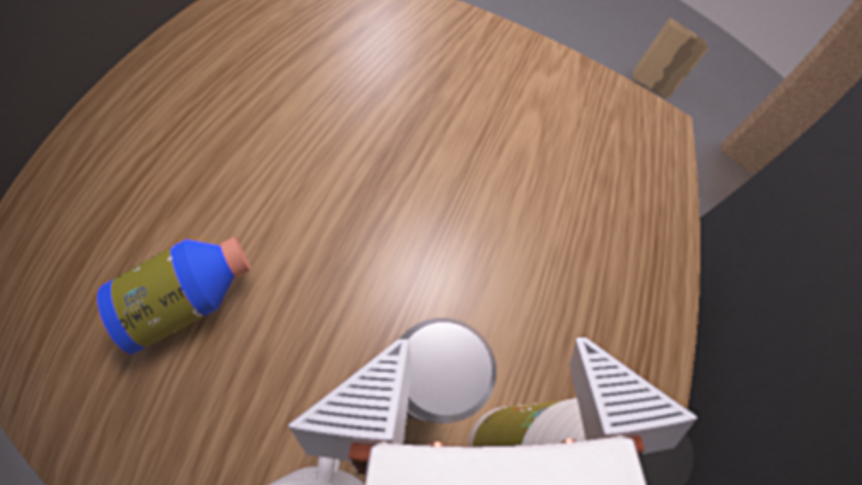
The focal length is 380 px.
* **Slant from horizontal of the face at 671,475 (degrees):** 0
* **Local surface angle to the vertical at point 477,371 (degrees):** 90
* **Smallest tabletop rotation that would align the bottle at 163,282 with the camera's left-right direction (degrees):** 33
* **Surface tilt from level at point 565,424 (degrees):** 61
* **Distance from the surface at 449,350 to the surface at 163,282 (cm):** 21.5
